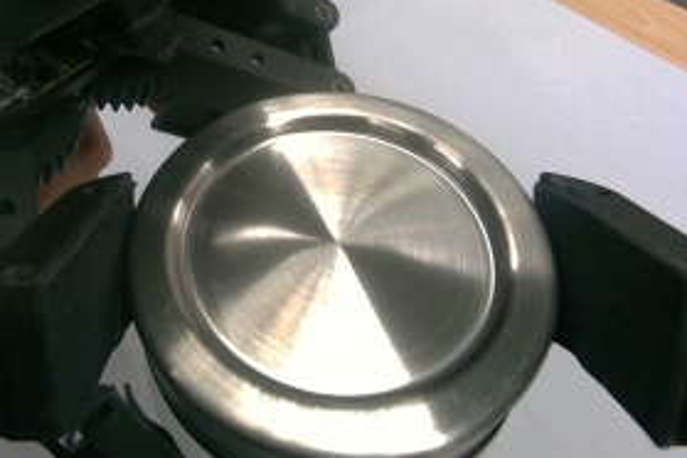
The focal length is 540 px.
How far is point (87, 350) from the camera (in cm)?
7.3
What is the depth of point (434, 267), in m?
0.085
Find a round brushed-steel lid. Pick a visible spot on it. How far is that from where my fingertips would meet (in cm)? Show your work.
Where the fingertips would meet: pixel (327, 205), depth: about 11.2 cm
Round brushed-steel lid: pixel (341, 267), depth: about 8.4 cm
Forward = object depth - fingertip depth = 8.4 - 11.2 = -2.8 cm
Right of the fingertips: about 0.0 cm
Down from the fingertips: about 0.8 cm
Straight-line distance = sqrt(forward^2 + right^2 + down^2) = sqrt((-2.8)^2 + 0.0^2 + 0.8^2) = 2.9 cm
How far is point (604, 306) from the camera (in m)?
0.079
